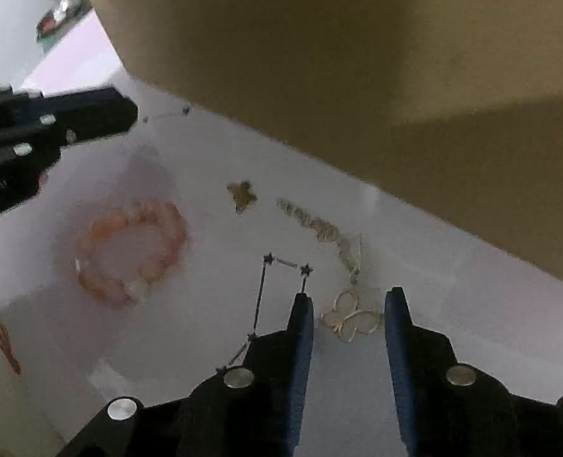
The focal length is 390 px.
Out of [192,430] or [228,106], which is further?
[228,106]

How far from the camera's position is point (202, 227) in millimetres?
169

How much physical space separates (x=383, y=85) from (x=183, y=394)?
0.128 metres

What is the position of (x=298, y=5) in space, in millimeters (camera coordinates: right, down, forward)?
(3, -63, 98)

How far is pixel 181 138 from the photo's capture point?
0.199 metres

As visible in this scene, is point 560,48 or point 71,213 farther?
point 71,213

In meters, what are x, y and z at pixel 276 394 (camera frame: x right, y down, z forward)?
(-0.002, 0.036, 0.079)

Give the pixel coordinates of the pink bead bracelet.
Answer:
(132, 251)

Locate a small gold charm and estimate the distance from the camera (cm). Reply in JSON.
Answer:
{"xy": [243, 194], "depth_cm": 17.3}

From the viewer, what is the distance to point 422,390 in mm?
73

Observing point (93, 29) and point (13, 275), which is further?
point (93, 29)

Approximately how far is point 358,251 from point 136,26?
15.7 cm

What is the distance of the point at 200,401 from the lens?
0.076m

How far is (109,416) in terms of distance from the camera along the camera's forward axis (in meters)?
0.070

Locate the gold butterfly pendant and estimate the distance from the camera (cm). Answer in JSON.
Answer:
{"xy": [352, 314], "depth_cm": 13.7}

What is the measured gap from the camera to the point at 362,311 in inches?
5.39

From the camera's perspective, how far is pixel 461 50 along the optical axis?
76 mm

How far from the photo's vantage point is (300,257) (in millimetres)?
153

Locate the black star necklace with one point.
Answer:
[269,259]

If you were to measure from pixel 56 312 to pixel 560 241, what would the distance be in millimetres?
215

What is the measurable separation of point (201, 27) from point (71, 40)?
0.882 ft
